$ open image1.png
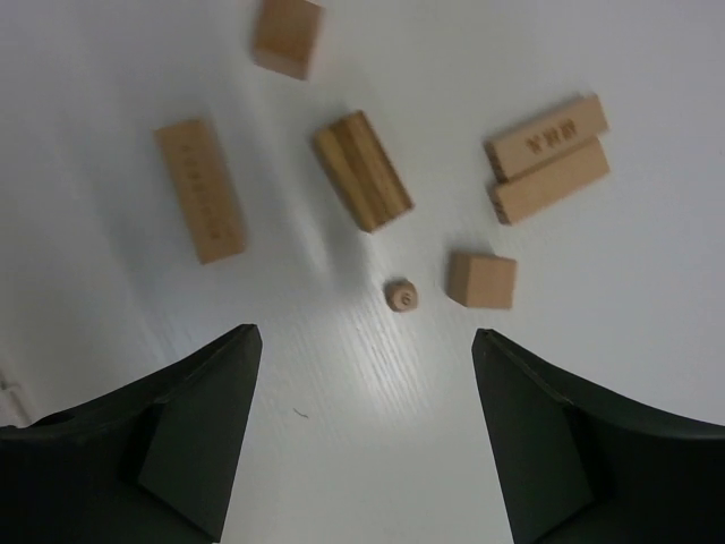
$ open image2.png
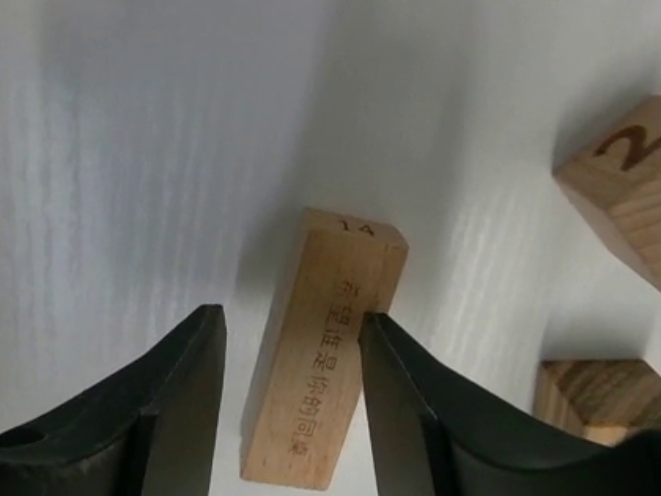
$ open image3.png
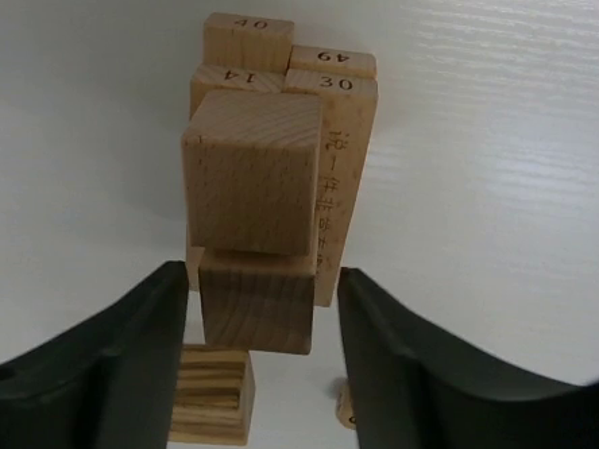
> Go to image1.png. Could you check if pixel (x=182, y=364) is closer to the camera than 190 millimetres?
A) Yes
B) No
A
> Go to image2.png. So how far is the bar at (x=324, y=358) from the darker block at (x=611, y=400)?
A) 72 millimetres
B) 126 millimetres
A
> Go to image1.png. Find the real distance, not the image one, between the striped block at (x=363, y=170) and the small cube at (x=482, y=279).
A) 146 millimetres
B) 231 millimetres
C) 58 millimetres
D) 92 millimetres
D
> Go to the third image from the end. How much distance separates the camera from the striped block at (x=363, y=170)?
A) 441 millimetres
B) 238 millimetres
B
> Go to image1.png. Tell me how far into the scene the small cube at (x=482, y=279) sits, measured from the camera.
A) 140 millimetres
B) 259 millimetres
B
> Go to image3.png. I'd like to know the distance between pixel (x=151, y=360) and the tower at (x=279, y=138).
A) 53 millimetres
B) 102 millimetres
A
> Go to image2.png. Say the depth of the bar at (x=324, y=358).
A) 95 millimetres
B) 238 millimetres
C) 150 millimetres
C
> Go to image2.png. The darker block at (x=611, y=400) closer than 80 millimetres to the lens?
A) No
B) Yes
A
